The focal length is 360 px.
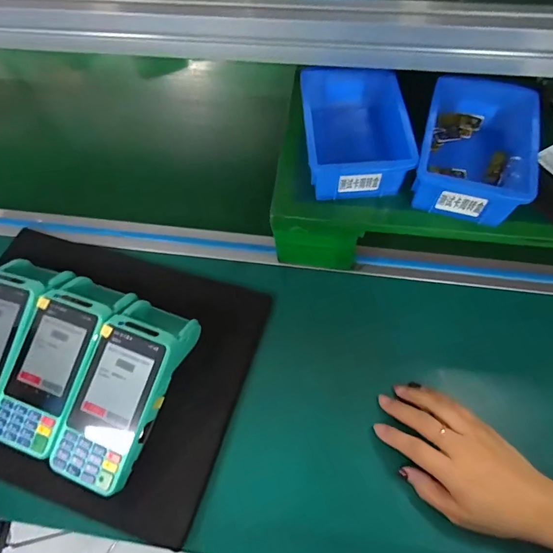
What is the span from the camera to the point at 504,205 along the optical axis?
31.0cm

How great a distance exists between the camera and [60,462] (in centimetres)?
34.4

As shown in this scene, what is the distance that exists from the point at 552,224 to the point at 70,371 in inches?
19.05

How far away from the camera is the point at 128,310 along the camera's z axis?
1.238 feet

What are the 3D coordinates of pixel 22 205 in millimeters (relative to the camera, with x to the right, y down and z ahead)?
(-562, -159, 817)

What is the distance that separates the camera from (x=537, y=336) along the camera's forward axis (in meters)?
0.426

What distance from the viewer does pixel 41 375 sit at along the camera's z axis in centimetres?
36.7

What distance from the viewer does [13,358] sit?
37.1 cm

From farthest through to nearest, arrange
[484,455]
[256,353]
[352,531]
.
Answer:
[256,353], [352,531], [484,455]

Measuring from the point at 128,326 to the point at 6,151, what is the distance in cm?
66.2

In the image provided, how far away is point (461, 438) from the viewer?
32.9 cm

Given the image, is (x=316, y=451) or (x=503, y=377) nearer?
(x=316, y=451)

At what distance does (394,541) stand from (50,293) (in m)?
0.409

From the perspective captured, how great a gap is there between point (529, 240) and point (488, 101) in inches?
6.02

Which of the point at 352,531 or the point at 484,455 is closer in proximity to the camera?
the point at 484,455

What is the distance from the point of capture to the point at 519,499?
0.305 metres

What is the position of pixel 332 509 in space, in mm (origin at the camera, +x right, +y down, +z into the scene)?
(55, 226, 360)

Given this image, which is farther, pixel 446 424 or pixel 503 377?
pixel 503 377

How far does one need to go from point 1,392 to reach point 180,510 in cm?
20.9

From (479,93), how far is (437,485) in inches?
15.21

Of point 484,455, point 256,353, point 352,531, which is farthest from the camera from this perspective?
point 256,353

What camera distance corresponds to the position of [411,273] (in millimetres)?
440

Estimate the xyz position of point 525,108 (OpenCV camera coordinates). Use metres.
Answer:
(0.248, -0.168, 0.350)
